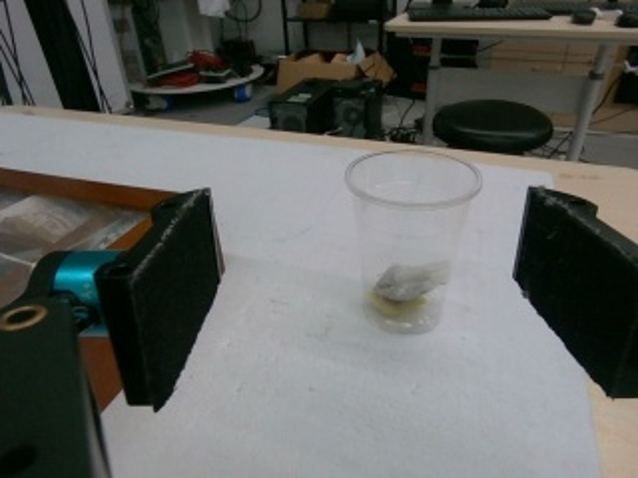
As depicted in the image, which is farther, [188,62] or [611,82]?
[188,62]

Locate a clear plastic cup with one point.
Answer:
(413, 239)

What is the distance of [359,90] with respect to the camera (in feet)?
5.927

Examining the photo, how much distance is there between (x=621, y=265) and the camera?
7.5 centimetres

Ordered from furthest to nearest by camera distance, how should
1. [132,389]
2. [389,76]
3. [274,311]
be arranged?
[389,76], [274,311], [132,389]

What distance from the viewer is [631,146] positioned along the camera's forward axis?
2060mm

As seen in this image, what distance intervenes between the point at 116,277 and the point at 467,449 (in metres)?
0.184

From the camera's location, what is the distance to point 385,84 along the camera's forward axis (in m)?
2.689

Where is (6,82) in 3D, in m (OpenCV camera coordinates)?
(-0.812, -0.408, 1.146)

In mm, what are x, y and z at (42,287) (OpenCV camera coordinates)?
(-52, 9, 83)

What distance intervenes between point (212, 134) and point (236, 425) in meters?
0.421

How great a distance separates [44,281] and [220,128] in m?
0.566

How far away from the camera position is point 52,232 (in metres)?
0.280

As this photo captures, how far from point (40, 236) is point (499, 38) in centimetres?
136.4

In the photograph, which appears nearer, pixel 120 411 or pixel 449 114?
pixel 120 411

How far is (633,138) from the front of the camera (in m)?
2.138

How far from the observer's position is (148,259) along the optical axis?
0.078 metres

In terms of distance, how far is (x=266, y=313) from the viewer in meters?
0.277
